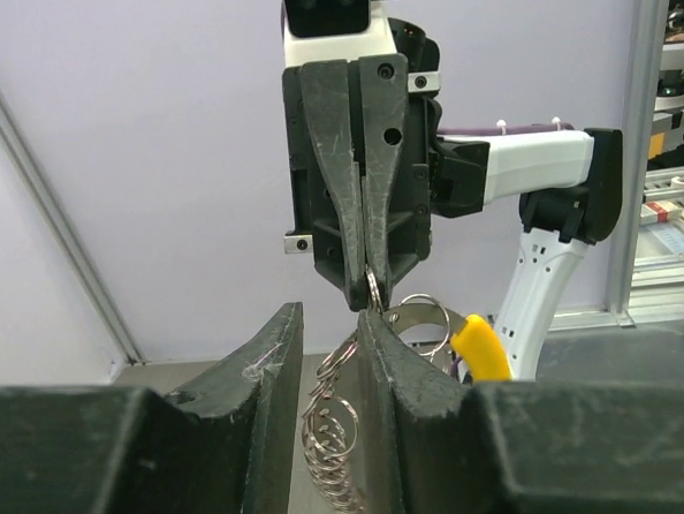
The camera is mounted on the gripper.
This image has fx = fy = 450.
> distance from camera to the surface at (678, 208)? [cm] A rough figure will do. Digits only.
106
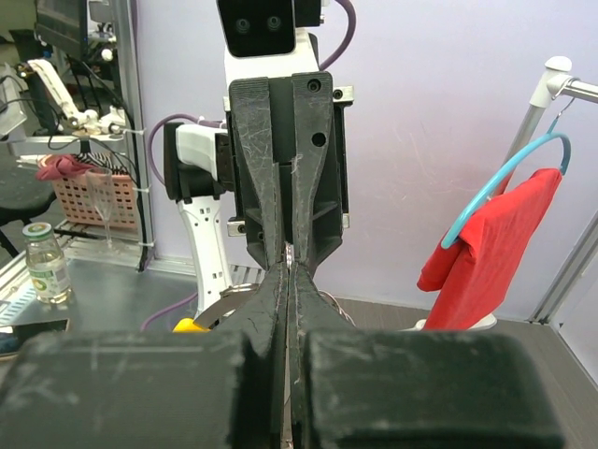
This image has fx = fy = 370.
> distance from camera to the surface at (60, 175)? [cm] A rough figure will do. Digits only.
90
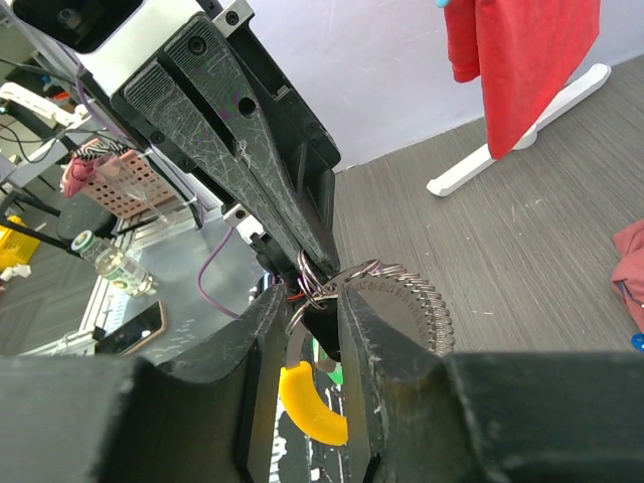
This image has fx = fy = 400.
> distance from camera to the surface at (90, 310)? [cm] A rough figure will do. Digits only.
88
